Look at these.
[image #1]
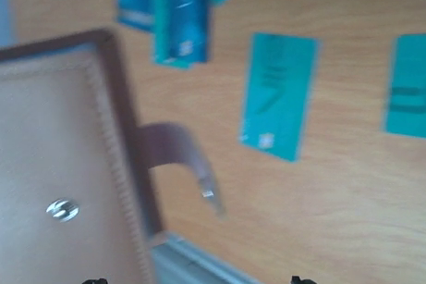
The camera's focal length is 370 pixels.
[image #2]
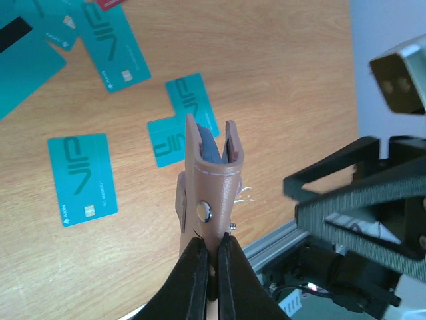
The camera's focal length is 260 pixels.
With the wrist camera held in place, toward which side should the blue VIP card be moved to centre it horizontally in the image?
right

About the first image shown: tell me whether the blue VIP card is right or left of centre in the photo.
right

